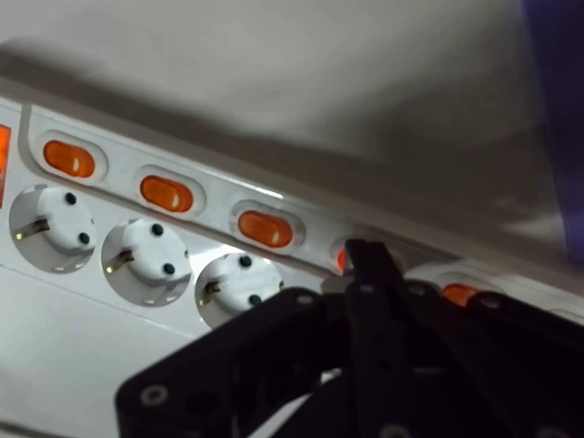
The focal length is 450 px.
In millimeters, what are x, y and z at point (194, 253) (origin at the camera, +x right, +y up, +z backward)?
(-39, -14, -178)

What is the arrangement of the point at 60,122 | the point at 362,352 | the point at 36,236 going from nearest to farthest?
1. the point at 362,352
2. the point at 60,122
3. the point at 36,236

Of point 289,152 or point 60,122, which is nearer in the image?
point 60,122

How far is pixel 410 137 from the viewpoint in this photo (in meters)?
0.195

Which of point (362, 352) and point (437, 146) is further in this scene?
point (437, 146)

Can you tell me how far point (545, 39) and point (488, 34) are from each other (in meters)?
0.022

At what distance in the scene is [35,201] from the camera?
18.9cm

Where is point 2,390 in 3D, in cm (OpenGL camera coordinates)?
(-17.1, -10.2, -26.2)

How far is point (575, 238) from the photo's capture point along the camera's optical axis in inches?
7.79

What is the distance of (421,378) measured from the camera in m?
0.094

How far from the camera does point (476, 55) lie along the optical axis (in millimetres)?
183

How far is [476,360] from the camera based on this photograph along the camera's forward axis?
0.091 metres

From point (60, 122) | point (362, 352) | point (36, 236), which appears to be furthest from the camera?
point (36, 236)

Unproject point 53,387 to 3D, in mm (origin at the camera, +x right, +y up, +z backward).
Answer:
(-138, -98, -257)

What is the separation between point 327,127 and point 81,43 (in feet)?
0.387

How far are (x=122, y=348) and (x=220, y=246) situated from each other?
113mm

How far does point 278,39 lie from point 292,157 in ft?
0.166

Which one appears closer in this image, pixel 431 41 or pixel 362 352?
pixel 362 352

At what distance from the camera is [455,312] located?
11.3 cm

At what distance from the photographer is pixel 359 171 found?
0.202 metres

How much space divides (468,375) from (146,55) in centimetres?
18.3

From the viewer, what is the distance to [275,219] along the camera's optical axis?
6.68 inches
